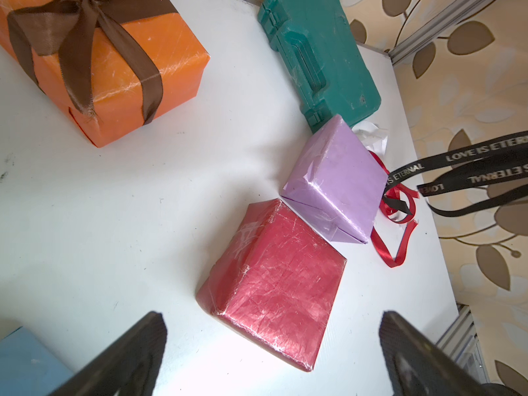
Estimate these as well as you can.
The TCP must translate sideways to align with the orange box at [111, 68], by 135 mm to the left.
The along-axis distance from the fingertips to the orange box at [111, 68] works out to 148 mm.
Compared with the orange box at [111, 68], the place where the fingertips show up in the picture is lower.
